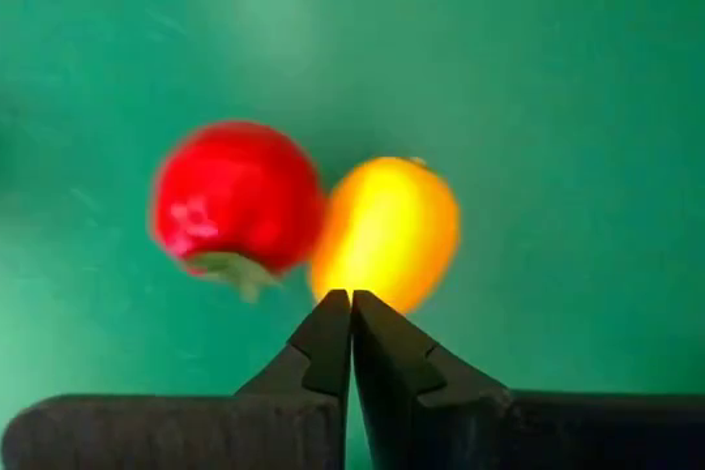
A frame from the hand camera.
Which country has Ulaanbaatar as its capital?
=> Mongolia
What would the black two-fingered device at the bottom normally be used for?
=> It is a gripper, used for grasping and picking up objects.
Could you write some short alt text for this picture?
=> A dark robotic gripper points toward two colorful, rounded fruit-like objects on a green surface.
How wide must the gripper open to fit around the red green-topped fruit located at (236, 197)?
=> 0.065 m
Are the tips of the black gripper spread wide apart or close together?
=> Close together
